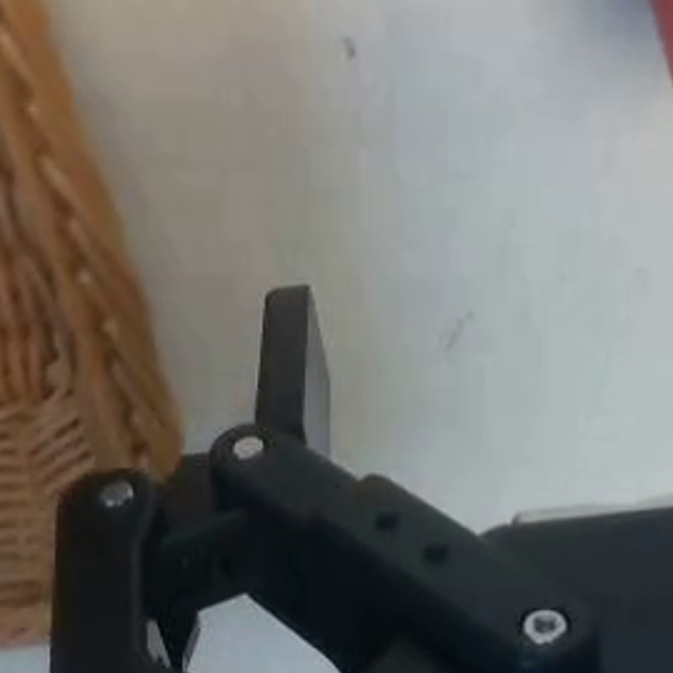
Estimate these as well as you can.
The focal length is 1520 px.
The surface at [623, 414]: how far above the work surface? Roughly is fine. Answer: 0 inches
